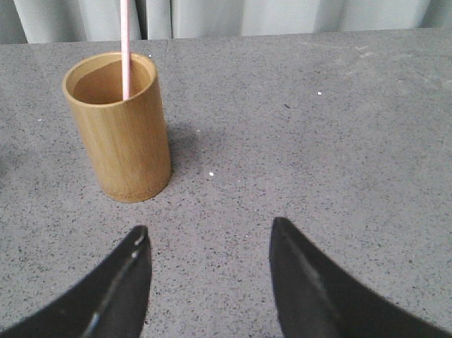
Question: Along the tool's pointing axis, how far past the tip is the bamboo holder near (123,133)?
[A] 42 centimetres [B] 20 centimetres
Answer: [B]

Question: Which way must you shift to be aligned with the bamboo holder: left or right?
[A] left [B] right
Answer: [A]

